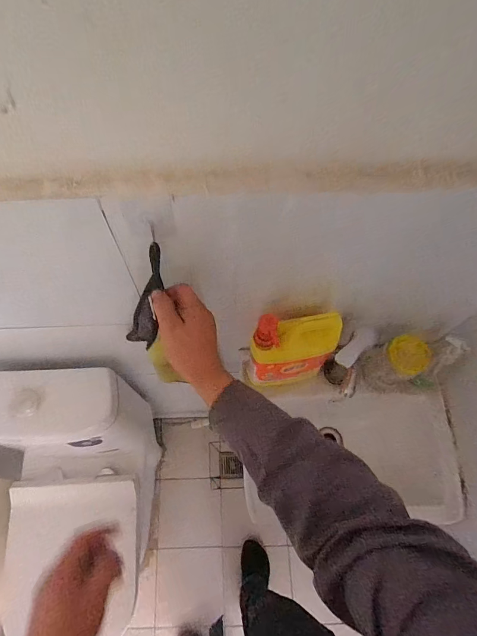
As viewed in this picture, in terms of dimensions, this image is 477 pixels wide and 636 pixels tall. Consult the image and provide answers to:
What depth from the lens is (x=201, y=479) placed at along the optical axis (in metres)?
1.355

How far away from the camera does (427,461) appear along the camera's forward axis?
0.689 m

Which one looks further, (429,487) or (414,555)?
(429,487)

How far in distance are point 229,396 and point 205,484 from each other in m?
1.131

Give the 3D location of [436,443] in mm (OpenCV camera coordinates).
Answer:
(387, 249, 674)

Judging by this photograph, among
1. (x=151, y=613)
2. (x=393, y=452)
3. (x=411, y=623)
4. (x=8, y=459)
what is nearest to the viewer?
(x=411, y=623)

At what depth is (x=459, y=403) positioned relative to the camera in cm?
64.3

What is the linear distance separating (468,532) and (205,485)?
0.960 metres

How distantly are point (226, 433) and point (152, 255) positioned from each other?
0.774 feet

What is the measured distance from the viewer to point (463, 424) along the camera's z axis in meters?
0.638

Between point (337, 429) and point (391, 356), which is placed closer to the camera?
point (391, 356)

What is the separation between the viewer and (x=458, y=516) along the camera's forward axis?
65.8cm

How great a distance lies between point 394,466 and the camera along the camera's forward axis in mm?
735

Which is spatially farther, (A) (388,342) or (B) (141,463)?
(B) (141,463)

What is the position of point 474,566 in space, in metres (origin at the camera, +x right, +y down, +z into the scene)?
(0.191, 0.202, 0.268)

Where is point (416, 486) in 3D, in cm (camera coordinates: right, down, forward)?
(37.4, 35.7, 71.0)

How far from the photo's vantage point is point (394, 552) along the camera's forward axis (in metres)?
0.283

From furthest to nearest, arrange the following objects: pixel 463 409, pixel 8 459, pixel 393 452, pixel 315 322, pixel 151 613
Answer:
pixel 151 613
pixel 8 459
pixel 393 452
pixel 463 409
pixel 315 322

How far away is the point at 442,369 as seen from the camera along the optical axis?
0.664 meters

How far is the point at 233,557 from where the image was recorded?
117.0 centimetres

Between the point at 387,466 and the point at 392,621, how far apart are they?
564mm

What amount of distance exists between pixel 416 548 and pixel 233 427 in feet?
0.668

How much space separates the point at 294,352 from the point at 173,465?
1.026 meters
